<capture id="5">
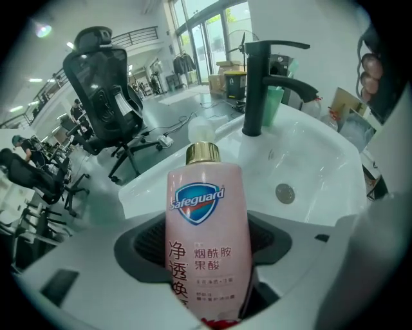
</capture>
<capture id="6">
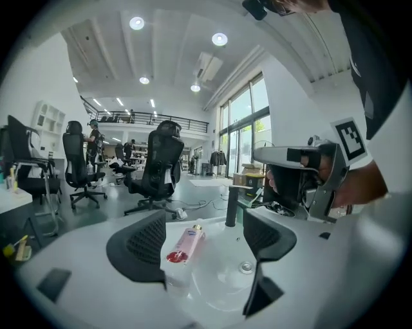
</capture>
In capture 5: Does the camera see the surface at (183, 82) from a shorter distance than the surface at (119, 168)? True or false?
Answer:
False.
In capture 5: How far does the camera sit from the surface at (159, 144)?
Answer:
Approx. 110.3 centimeters.
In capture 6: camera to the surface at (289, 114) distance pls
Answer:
Approx. 200.4 centimeters.
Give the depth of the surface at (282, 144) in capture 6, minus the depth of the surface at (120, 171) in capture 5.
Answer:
130.2 centimeters.
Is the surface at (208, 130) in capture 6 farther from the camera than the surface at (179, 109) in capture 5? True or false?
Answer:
True.
